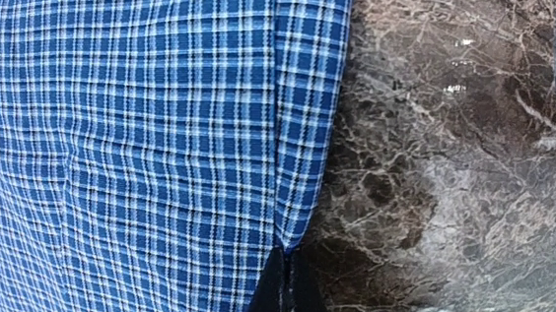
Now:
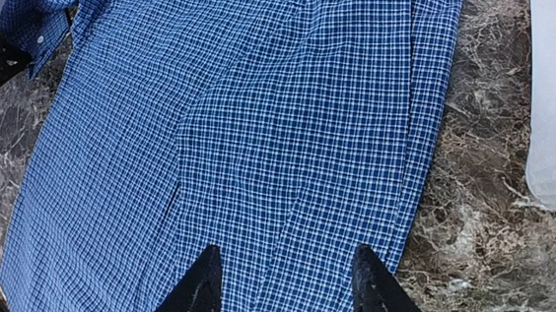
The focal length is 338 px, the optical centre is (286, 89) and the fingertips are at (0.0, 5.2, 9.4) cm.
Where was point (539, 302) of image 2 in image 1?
out of view
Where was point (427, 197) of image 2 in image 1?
[343, 149]
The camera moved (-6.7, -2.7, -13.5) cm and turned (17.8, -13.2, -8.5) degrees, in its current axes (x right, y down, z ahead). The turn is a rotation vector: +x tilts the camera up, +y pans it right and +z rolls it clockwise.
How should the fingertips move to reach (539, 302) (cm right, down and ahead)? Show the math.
Match in image 1: out of view, so can't triangulate
Estimated depth ~ 15.8 cm
Right of the camera ~ 18.0 cm
Down from the camera ~ 15.1 cm
From the fingertips = (right, down, depth) - fingertips = (18.0, 15.1, 15.8) - (0.0, 5.2, 9.4) = (18.0, 9.9, 6.4) cm
Would the fingertips close on that exact spot? no
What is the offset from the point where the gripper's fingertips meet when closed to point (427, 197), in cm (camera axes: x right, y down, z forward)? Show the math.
Match in image 1: (343, 149)
Lens distortion: too large to triangulate
Estimated depth ~ 21.4 cm
Right of the camera ~ 9.9 cm
Down from the camera ~ 7.6 cm
From the fingertips = (right, down, depth) - fingertips = (9.9, 7.6, 21.4) - (0.0, 5.2, 9.4) = (9.9, 2.4, 12.0) cm
Would the fingertips close on that exact spot? no
